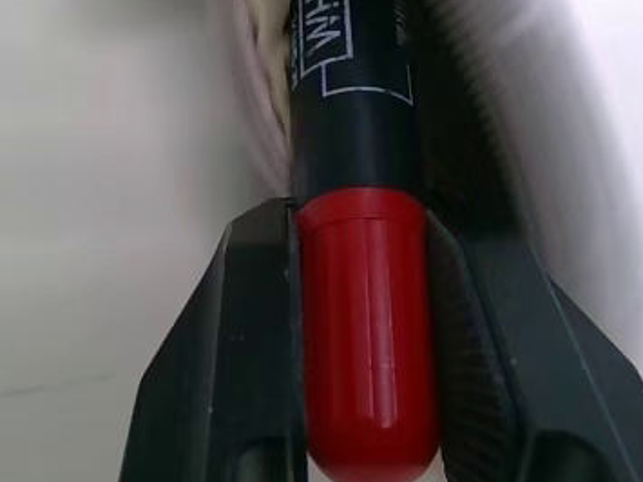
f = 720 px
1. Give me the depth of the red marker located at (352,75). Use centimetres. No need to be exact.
9
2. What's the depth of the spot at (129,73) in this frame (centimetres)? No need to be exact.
13
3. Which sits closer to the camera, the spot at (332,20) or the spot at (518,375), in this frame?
spot at (518,375)
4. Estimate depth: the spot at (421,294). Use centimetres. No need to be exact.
8
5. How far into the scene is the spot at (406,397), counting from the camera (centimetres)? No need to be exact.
8
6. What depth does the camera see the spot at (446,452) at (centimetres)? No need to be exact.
8
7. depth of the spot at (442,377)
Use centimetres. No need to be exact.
8
